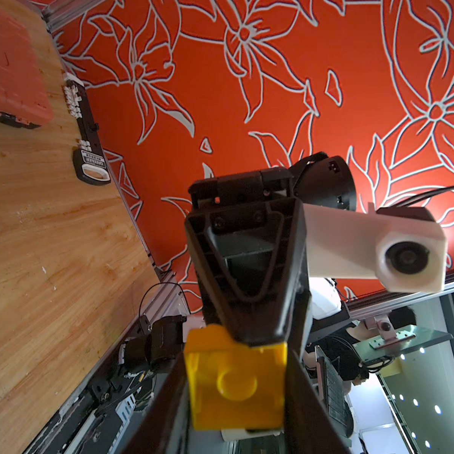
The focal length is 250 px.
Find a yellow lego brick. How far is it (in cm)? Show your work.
Pixel: (236, 375)
Endpoints: (188, 377), (284, 376)
Size in the image = √((284 - 188)² + (377 - 376)²) = 96 px
Physical size ≈ 3.0 cm
Depth = focal length · physical size / size in the image = 250 · 3.0 / 96 = 7.8 cm
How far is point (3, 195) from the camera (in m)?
0.401
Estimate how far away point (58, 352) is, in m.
0.401
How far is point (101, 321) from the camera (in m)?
0.496
